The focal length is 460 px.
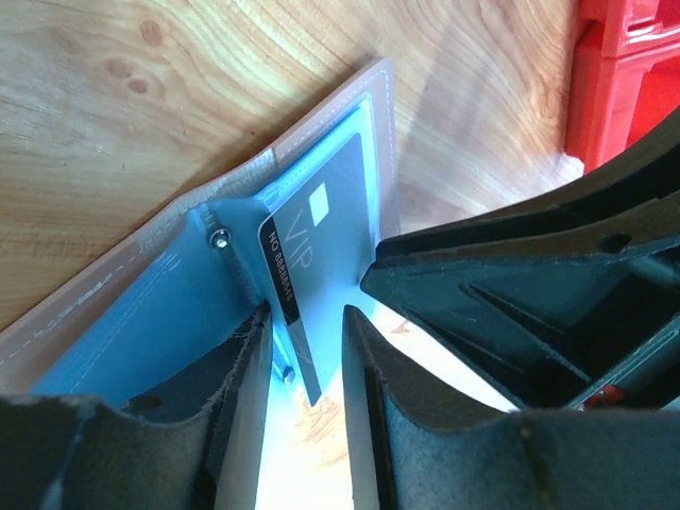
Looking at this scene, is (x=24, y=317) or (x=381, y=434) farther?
(x=24, y=317)

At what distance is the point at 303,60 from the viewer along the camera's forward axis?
0.13m

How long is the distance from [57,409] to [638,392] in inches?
6.60

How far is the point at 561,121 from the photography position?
1.194 ft

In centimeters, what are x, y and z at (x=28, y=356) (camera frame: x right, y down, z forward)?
(-6.8, 2.2, 9.5)

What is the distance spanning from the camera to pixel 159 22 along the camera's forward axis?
0.10 meters

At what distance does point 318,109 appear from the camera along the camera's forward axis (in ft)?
0.46

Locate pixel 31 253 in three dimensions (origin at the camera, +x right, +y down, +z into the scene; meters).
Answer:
(-0.063, 0.000, 0.090)

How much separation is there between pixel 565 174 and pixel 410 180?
28.2 centimetres

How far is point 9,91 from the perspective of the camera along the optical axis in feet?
0.26

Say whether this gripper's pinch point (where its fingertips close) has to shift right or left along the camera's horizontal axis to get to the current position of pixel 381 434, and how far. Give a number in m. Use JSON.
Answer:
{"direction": "right", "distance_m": 0.018}

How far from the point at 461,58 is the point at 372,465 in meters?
0.18

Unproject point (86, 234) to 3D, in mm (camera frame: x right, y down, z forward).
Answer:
(-56, -5, 98)

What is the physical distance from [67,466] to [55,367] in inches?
3.36

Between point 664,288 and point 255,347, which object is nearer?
point 255,347

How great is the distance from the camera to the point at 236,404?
0.07 meters

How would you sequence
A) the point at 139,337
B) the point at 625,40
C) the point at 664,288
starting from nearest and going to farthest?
the point at 139,337 → the point at 664,288 → the point at 625,40

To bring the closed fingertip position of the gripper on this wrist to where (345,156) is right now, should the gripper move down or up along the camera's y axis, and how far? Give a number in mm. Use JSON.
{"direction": "up", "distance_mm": 50}

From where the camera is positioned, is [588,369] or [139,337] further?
[588,369]

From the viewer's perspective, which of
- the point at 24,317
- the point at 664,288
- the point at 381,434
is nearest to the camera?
the point at 381,434

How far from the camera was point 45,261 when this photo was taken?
0.09 meters

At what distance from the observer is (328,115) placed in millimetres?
143

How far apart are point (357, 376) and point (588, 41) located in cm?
31.6

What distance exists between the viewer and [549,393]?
16.1 centimetres

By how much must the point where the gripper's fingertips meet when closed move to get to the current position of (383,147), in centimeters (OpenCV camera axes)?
(2.7, -6.0, 2.7)

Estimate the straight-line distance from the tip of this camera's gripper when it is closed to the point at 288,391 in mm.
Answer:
49

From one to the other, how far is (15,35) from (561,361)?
16.5 centimetres
